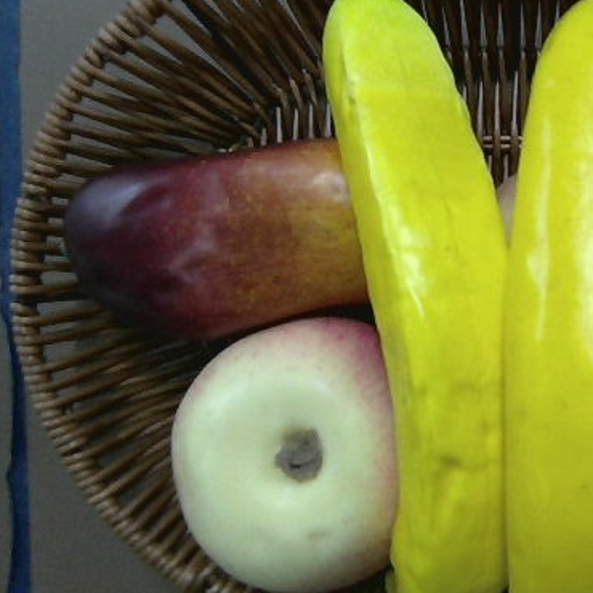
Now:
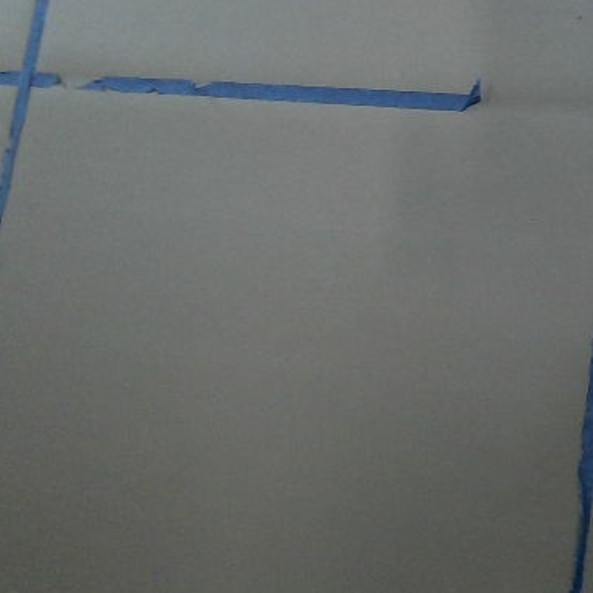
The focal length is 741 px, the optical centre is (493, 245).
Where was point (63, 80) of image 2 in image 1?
out of view
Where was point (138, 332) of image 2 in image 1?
out of view
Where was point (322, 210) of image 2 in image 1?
out of view
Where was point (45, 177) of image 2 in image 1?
out of view
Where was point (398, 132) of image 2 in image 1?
out of view
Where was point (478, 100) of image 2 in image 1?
out of view
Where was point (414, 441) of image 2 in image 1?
out of view
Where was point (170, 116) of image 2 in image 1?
out of view
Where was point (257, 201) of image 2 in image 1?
out of view
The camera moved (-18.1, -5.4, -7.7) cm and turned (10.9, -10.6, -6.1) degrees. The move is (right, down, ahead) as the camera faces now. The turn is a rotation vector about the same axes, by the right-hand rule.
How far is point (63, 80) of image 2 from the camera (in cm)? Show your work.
In image 1: out of view, so can't triangulate
Depth: about 48.2 cm
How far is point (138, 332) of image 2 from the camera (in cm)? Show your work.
In image 1: out of view, so can't triangulate
Depth: about 44.5 cm
